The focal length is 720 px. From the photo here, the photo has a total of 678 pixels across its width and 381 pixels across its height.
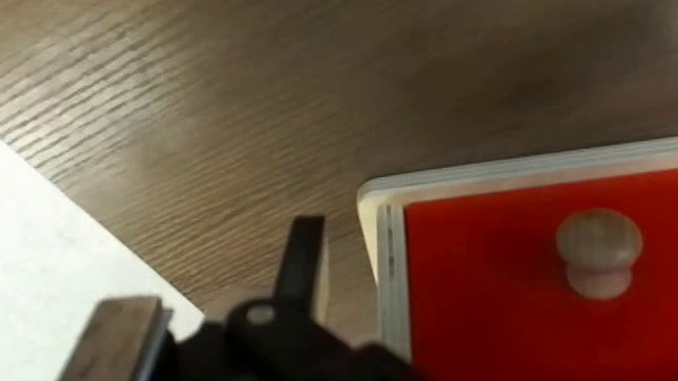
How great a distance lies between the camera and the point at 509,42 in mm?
223

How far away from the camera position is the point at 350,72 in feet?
0.78

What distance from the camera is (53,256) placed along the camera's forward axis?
4.655 feet

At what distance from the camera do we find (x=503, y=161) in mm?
251

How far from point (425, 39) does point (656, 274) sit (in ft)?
0.33

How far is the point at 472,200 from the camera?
0.786 feet

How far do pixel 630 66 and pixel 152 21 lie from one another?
0.15 metres

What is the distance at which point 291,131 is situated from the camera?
0.26 meters

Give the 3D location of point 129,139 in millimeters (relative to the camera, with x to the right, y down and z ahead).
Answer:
(-74, -19, 264)

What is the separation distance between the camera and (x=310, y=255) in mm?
136

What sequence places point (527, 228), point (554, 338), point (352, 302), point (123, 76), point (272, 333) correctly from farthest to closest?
point (352, 302)
point (123, 76)
point (527, 228)
point (554, 338)
point (272, 333)

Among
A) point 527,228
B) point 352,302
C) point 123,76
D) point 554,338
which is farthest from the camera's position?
point 352,302

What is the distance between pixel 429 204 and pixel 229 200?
0.265 feet

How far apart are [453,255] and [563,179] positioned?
50 millimetres

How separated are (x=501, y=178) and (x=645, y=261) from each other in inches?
2.28

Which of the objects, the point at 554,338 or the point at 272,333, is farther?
the point at 554,338

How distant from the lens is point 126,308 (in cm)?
11.5

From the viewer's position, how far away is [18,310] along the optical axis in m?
1.53

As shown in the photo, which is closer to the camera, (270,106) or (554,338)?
(554,338)

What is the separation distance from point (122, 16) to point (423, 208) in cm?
11.5

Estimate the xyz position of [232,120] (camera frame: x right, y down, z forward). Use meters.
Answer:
(-0.037, -0.025, 0.254)

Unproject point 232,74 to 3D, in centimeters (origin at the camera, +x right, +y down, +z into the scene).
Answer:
(-3.5, -3.9, 24.2)

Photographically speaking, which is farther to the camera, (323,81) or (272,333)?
(323,81)
